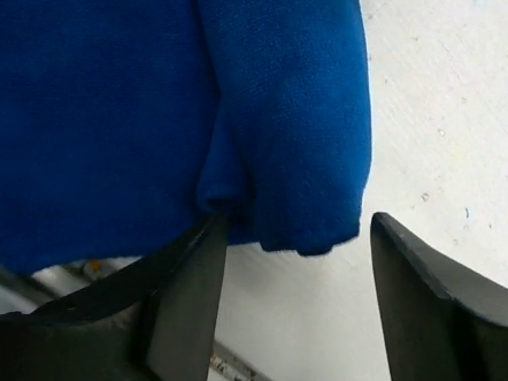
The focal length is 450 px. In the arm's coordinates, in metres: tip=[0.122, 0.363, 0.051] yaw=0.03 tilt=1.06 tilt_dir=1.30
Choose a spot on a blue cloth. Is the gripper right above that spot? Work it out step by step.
Blue cloth: at (146, 67)
Where the gripper would land: (298, 223)
Error right in the image ≈ -0.047 m
Error up in the image ≈ 0.052 m
Image right, in the arm's axes = (cos(yaw), sin(yaw)) = (cos(0.03), sin(0.03)) = (1.000, 0.030)
Image up, in the arm's axes = (-sin(yaw), cos(yaw)) = (-0.030, 1.000)
Move = error right · image right + error up · image up = -0.047 · (1.000, 0.030) + 0.052 · (-0.030, 1.000) = (-0.049, 0.051) m
Target = tip + move = (0.122, 0.363) + (-0.049, 0.051) = (0.073, 0.414) m
Length of the move = √((-0.049)² + 0.051²) = 0.071 m
Lined up (within 0.02 m)? 0.071 ≥ 0.02, so no
